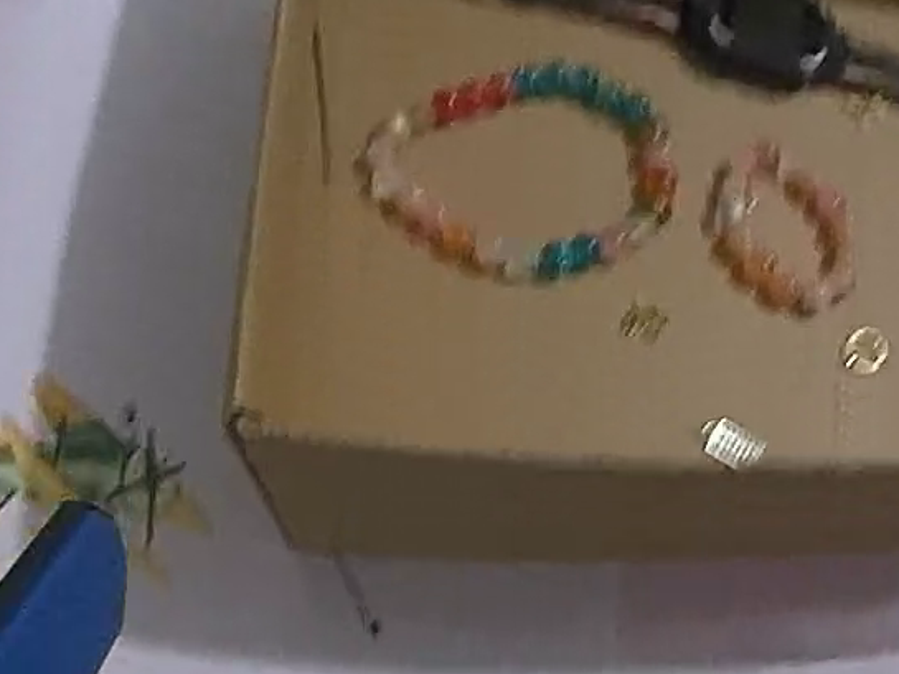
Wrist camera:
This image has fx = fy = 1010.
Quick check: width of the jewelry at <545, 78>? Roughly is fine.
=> Close to 0.09 metres.
